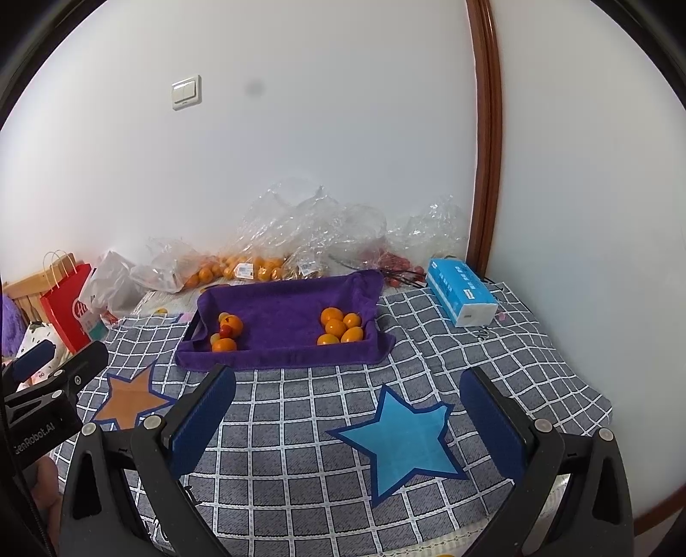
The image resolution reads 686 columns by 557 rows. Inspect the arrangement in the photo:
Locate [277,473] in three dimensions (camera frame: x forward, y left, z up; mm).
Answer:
(246, 82, -210)

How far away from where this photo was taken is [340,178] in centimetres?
62.1

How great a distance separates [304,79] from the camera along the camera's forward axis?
0.478 meters

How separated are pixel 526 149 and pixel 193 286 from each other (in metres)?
0.892

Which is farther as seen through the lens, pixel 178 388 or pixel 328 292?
pixel 328 292

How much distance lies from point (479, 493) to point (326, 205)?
654 mm

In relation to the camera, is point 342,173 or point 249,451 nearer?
point 249,451

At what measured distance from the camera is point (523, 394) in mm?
308

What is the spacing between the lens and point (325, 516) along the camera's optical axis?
20.4 cm

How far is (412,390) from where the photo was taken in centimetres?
34.7

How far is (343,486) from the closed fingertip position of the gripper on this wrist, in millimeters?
208

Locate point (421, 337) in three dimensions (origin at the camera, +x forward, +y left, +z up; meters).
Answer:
(0.439, -0.125, -0.078)

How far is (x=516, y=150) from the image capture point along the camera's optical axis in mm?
486

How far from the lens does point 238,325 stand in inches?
17.18

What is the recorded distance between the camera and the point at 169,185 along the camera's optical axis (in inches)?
22.22

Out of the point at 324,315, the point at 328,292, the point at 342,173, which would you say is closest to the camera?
the point at 324,315

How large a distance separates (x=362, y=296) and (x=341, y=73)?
0.539 metres

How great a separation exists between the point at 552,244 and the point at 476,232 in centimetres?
27.6

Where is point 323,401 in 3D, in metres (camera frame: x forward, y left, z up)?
(0.339, 0.035, -0.149)

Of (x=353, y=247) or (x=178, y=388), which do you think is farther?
(x=353, y=247)

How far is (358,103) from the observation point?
20.59 inches

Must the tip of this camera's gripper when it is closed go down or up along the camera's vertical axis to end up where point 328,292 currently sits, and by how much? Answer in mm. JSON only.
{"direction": "up", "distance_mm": 35}

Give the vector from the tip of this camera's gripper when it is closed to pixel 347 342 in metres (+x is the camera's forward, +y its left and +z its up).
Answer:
(0.259, 0.003, -0.038)

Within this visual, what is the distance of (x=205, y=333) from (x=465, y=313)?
473 mm

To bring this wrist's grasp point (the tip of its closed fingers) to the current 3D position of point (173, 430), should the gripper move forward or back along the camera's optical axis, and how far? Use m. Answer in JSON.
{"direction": "back", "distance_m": 0.069}

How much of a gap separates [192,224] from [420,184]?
635 mm

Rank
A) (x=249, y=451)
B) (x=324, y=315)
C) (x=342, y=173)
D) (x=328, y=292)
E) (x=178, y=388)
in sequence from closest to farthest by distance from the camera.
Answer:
1. (x=249, y=451)
2. (x=178, y=388)
3. (x=324, y=315)
4. (x=328, y=292)
5. (x=342, y=173)
